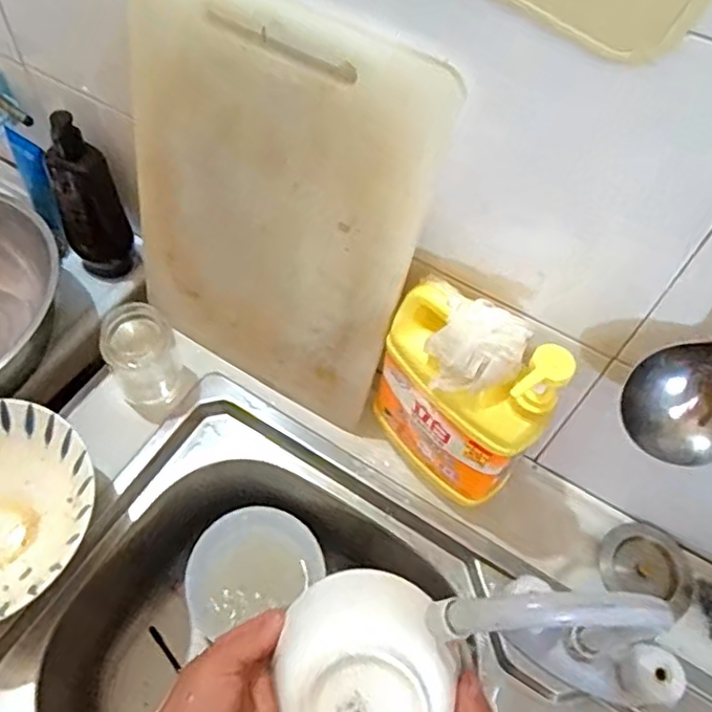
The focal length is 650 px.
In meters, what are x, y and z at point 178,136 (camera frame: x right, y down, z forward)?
(-0.152, -0.188, 0.537)

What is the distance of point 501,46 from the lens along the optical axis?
1.538 ft

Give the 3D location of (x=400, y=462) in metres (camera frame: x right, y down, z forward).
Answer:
(0.045, 0.110, 0.680)

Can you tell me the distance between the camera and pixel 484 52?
1.552 feet

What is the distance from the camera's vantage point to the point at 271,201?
54.7cm

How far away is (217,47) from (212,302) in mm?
277

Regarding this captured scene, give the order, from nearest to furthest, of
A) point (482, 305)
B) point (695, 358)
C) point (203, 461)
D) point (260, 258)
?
1. point (695, 358)
2. point (482, 305)
3. point (260, 258)
4. point (203, 461)

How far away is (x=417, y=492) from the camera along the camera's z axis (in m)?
0.66

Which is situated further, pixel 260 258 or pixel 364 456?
pixel 364 456

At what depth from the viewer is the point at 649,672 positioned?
52.6 centimetres

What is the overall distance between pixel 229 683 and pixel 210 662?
0.063ft

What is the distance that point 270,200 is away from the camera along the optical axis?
1.794 feet

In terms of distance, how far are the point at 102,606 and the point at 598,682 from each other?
1.551ft

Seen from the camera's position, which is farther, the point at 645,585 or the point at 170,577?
the point at 170,577

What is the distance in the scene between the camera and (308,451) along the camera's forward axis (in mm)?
692

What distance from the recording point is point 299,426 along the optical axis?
27.47 inches

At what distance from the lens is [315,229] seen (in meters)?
0.54

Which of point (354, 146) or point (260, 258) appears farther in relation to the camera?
point (260, 258)

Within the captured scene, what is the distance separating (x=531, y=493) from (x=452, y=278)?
10.65 inches

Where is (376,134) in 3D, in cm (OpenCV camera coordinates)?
(1.4, -15.3, 43.9)

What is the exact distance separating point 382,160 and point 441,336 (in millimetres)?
140

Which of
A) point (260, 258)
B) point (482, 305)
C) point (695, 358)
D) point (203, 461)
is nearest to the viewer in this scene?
point (695, 358)

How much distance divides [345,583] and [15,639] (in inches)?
12.68
